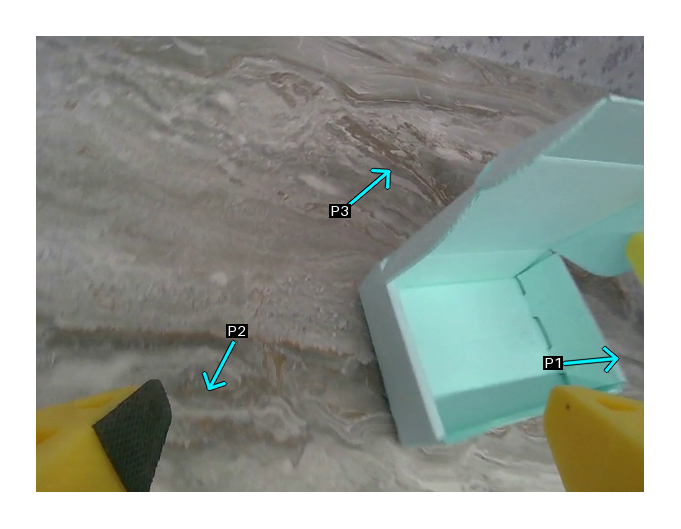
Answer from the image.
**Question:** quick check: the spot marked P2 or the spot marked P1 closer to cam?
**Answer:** The spot marked P2

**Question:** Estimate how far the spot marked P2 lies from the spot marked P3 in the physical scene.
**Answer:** 23.2 centimeters

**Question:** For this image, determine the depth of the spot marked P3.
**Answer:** 34.3 centimeters

